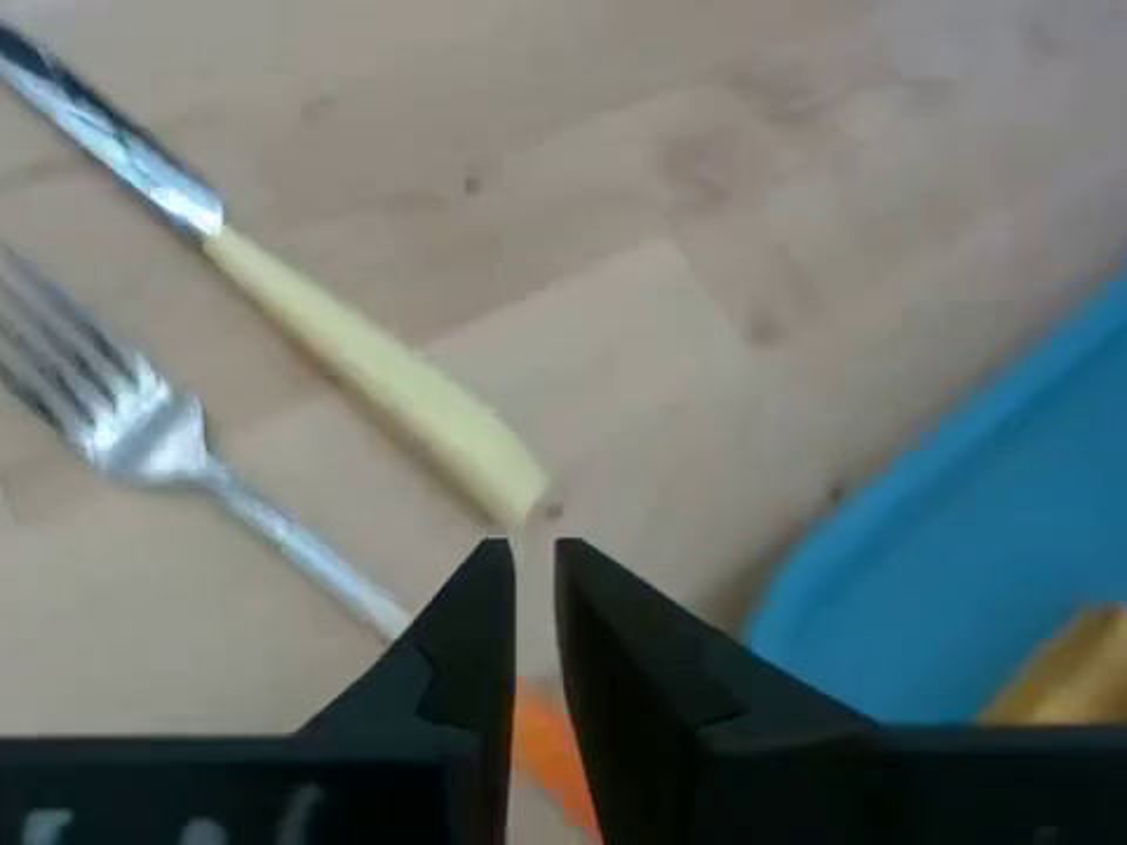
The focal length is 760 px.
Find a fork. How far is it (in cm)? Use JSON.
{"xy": [102, 407], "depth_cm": 17.5}
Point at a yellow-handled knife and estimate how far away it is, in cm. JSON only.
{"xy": [346, 360], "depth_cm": 19.3}
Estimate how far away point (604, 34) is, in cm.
25.3
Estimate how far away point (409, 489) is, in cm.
18.5
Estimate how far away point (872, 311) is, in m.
0.236
